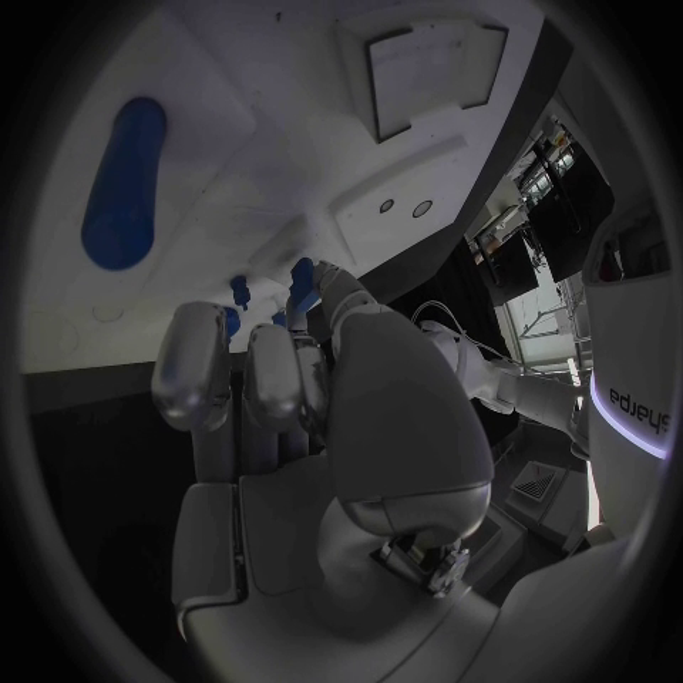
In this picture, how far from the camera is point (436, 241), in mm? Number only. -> 289
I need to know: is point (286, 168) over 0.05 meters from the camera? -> Yes.
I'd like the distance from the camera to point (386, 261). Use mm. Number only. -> 261
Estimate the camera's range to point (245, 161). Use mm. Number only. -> 65
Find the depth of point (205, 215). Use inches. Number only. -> 3.0
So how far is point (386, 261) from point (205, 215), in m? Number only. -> 0.235
